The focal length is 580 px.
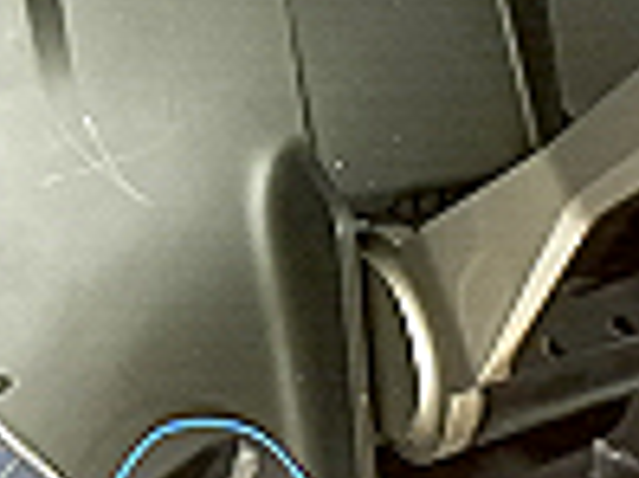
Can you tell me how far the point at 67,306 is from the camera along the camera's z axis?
0.950 ft

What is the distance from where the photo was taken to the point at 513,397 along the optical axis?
28.5 cm

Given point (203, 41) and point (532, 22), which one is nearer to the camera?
point (203, 41)

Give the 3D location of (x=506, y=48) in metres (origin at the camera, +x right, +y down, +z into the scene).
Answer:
(0.135, -0.138, 0.420)

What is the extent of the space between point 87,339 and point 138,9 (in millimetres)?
175

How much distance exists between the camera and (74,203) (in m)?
0.291

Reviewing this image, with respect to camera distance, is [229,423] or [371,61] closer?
[229,423]

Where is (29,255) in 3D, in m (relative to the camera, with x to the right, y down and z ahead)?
(-0.144, 0.008, 0.284)

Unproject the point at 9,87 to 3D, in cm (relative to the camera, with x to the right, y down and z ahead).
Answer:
(-15.3, -7.5, 28.2)

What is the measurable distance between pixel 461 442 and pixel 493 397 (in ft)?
0.088

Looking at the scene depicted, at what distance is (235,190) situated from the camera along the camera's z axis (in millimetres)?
319

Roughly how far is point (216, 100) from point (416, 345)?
0.553 feet

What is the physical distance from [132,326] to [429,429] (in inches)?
6.24

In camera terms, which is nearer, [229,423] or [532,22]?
[229,423]

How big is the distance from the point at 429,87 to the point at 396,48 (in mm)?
34

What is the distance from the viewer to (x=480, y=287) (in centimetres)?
24.5

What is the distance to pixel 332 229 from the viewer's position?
0.298 meters

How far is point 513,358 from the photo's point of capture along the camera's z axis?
0.797 ft

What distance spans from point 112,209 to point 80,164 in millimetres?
28

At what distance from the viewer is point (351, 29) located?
0.386 m

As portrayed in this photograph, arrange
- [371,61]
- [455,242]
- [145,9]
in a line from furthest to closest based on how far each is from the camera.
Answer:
[371,61] → [145,9] → [455,242]

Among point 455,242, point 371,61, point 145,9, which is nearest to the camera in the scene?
point 455,242

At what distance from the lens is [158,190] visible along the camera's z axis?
1.001 feet
